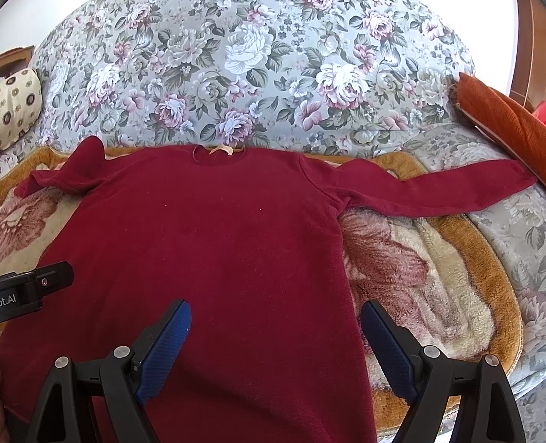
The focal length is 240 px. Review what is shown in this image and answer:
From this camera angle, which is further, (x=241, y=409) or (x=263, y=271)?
(x=263, y=271)

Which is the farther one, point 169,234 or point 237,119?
point 237,119

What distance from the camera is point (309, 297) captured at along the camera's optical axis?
191 millimetres

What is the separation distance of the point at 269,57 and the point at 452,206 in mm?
461

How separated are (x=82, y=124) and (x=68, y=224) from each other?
415mm

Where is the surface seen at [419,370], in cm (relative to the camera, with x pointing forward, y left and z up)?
(5.7, -5.0, -4.9)

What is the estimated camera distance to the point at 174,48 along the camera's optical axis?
42.1 centimetres

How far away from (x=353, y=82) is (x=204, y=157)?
0.36m

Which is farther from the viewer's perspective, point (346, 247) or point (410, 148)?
point (410, 148)

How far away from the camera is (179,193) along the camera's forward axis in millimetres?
300

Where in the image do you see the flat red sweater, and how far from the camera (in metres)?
(208, 242), 0.232 metres

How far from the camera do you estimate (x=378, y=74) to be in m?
0.44

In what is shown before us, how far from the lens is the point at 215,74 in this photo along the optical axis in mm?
441

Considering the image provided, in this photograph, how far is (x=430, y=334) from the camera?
0.17 m

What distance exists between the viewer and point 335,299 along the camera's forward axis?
187mm

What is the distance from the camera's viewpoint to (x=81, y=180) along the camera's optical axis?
292 millimetres

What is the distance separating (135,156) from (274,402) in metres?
0.46

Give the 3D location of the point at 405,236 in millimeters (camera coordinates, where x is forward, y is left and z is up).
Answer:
(268, -168, -17)
